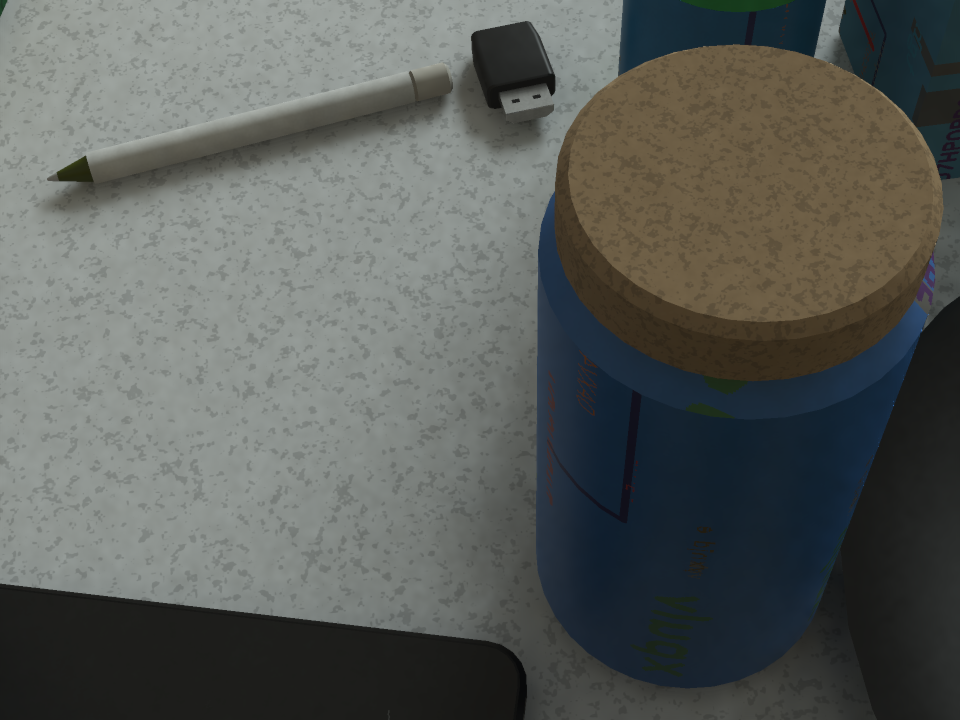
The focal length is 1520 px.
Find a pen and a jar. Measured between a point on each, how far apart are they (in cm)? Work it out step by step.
Pen: at (258, 125), depth: about 42.6 cm
Jar: at (720, 350), depth: about 22.9 cm
Offset across the image: about 11.7 cm
Depth offset = 42.6 - 22.9 = 19.7 cm
Total distance = sqrt(offset across the image^2 + depth offset^2) = sqrt(11.7^2 + 19.7^2) = 22.9 cm
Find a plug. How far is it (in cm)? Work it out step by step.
Pixel: (514, 71)
Edges: (479, 80), (550, 65)
Span in the image = sqrt((550 - 479)^2 + (80 - 65)^2) = 73 px
Real span: about 2.1 cm
Distance = focal length * real span / span in the image = 1520 * 2.1 / 73 = 43.7 cm
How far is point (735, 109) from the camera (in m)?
0.248
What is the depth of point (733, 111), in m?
0.248
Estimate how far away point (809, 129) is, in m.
0.245
